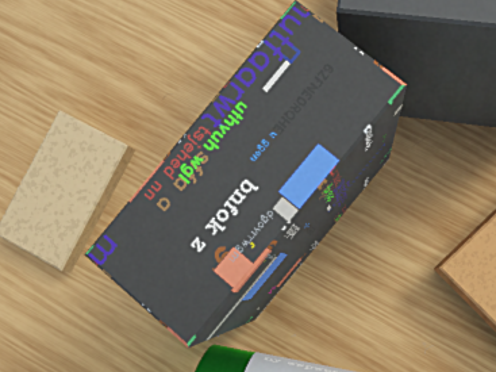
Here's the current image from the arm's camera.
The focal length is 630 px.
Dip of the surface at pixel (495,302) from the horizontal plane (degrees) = 0
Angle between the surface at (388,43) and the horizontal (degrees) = 90
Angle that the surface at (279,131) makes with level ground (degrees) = 0
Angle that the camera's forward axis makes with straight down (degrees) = 13
